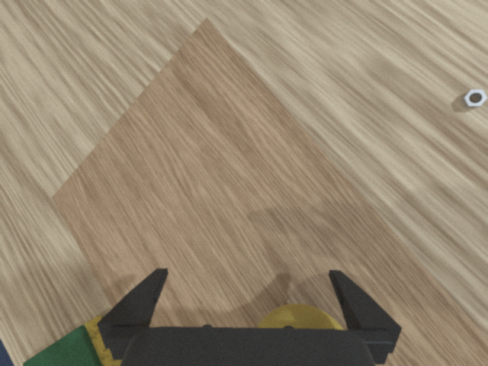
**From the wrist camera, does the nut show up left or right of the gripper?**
right

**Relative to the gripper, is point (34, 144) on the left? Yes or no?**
Yes

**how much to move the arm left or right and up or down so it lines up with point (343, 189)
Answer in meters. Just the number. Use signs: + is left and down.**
(-0.067, -0.034)

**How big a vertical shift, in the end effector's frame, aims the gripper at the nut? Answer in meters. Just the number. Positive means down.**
-0.098

